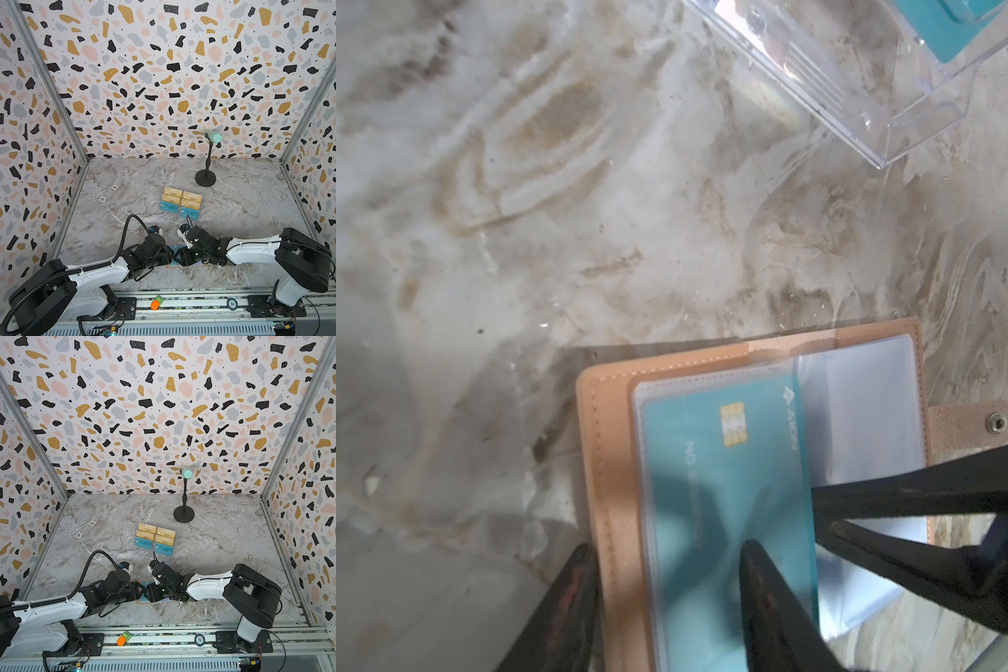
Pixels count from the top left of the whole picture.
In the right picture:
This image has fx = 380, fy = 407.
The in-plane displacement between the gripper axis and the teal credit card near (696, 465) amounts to 0.9 cm to the right and 1.7 cm up.
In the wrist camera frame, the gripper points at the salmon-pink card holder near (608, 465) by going up.
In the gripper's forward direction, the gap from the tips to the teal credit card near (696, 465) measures 1.7 cm.
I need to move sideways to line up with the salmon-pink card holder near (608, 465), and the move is 1.4 cm to the left.
